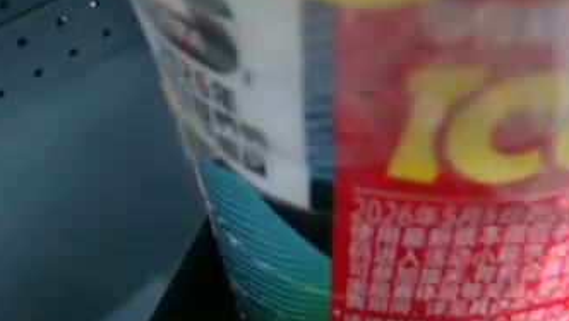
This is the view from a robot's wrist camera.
The range from the camera to point (23, 81) is 352 mm.
Point (59, 54) lies at a distance from point (143, 268) of about 155 mm.
Measured from the camera, point (36, 126) is 343 mm away.
